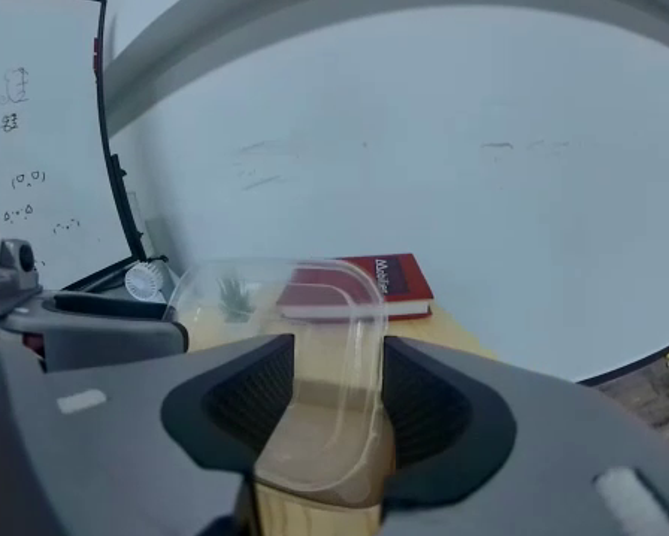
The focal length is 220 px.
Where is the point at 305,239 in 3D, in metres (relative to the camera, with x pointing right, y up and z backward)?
(-0.080, 0.076, -0.608)

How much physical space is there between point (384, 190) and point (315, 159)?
0.186 metres

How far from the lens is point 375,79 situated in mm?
384

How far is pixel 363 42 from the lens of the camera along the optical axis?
0.345 m

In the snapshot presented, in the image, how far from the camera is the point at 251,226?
641 mm

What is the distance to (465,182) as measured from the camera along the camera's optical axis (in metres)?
0.438

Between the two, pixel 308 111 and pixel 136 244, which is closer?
pixel 308 111

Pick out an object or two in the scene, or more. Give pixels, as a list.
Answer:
- whiteboard (9, 133)

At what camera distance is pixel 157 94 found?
0.518 meters

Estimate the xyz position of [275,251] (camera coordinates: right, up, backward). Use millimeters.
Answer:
(-174, 46, -652)

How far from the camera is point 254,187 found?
1.916 ft

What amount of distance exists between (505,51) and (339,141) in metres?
0.446

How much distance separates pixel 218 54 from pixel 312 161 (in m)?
0.441

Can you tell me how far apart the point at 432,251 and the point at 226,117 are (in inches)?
26.30

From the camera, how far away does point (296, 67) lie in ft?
1.334

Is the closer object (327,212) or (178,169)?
(327,212)

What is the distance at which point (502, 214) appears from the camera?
17.40 inches

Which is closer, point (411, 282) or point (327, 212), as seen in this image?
point (411, 282)
